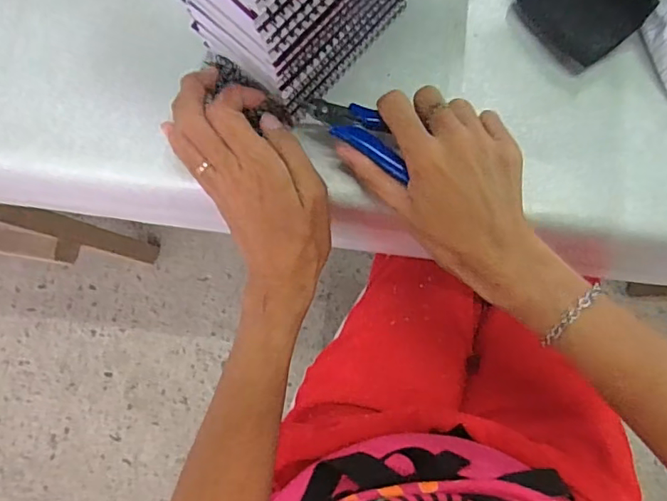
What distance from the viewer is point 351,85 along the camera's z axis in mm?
385

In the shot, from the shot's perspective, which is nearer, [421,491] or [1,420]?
[421,491]

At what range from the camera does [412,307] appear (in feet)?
1.767

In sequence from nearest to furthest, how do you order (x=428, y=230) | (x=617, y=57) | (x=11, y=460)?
(x=428, y=230)
(x=617, y=57)
(x=11, y=460)

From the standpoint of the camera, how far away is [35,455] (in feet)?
3.826

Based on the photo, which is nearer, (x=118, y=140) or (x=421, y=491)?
(x=421, y=491)

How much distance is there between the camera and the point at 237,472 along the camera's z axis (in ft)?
1.104

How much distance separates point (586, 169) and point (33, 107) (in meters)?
0.407

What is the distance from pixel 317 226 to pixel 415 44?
0.522 feet

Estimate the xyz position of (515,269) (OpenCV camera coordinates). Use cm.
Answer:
(11.1, 1.1, 30.6)

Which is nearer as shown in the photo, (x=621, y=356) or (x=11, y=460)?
(x=621, y=356)

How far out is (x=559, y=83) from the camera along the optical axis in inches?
14.62

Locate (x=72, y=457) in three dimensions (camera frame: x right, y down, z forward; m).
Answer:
(-0.558, 0.447, 1.159)

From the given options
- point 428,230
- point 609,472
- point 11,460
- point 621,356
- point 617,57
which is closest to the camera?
point 621,356

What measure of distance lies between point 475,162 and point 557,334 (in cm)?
11.3

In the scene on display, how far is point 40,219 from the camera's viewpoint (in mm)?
1028

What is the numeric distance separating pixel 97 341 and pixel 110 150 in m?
0.919

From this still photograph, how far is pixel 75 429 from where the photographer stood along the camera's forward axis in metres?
1.173

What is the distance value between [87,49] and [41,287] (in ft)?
3.187

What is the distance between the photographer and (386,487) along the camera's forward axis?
0.353 meters

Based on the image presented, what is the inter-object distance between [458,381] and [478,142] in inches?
11.49

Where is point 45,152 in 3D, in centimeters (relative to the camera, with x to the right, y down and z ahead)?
(-21.1, -7.2, 40.8)

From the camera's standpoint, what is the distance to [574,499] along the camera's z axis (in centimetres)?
41.8
